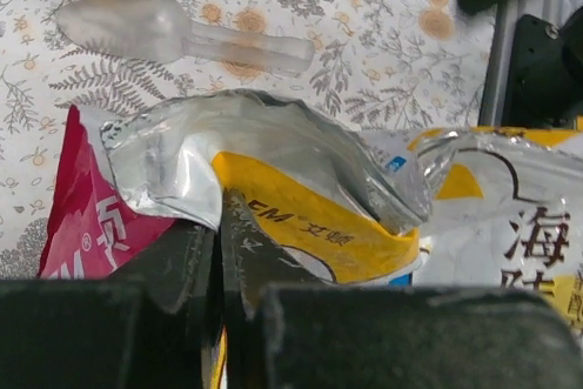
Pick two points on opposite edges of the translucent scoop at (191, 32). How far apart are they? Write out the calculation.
True span ≈ 23.1 cm
Edges: (58, 12), (312, 52)
Span in pixels = √((312 − 58)² + (52 − 12)²) = 257 px
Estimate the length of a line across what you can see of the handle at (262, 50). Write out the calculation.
True span ≈ 11.0 cm
Edges: (192, 37), (311, 60)
Span in pixels = √((311 − 192)² + (60 − 37)²) = 121 px
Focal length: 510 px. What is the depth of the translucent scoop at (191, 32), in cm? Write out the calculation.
Distance = focal length × true span / span in pixels = 510 × 23.1 / 257 = 45.8 cm
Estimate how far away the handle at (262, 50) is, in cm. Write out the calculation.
Distance = focal length × true span / span in pixels = 510 × 11.0 / 121 = 46.4 cm
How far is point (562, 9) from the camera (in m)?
0.57
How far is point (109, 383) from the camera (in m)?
0.03
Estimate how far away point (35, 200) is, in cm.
38.7
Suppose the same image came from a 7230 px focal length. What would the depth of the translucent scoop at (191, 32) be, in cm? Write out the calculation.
Distance = focal length × true span / span in pixels = 7230 × 23.1 / 257 = 649.9 cm
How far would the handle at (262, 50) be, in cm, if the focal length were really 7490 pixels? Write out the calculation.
Distance = focal length × true span / span in pixels = 7490 × 11.0 / 121 = 680.9 cm
